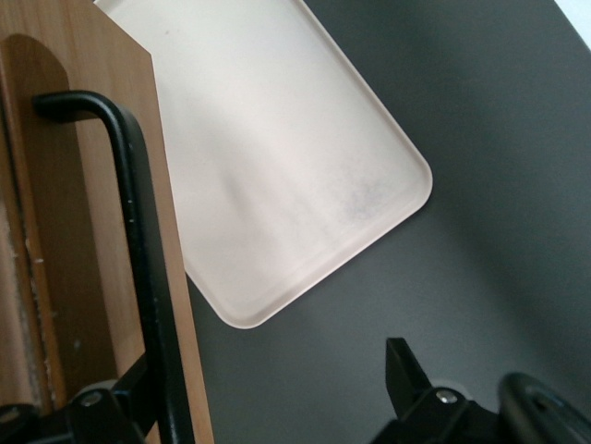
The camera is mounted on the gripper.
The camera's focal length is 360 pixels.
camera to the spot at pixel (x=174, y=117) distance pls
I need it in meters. 0.38
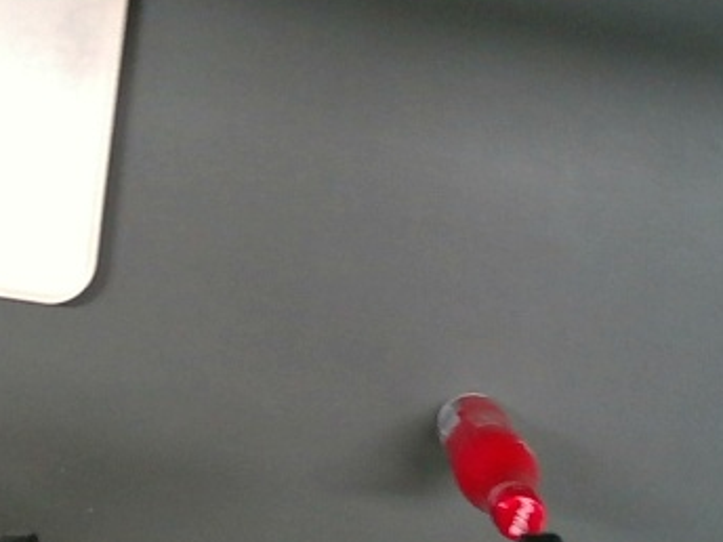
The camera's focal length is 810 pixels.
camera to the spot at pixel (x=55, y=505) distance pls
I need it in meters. 0.62
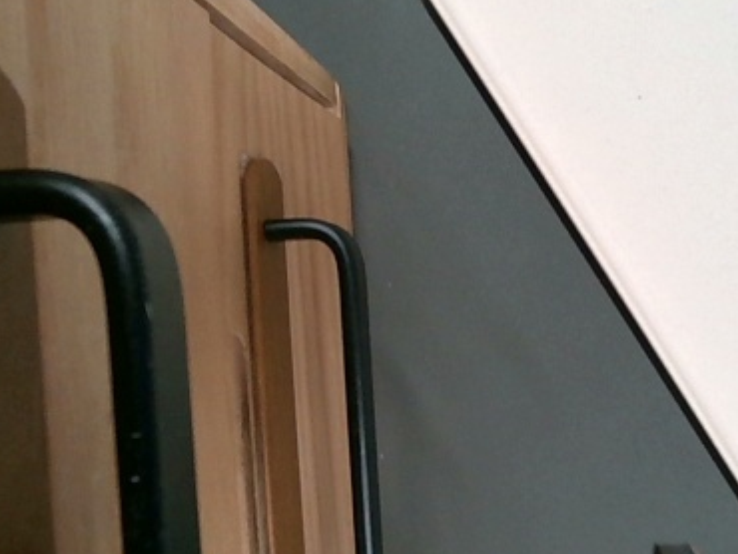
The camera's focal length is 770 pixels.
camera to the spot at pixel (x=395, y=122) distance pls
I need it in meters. 0.39
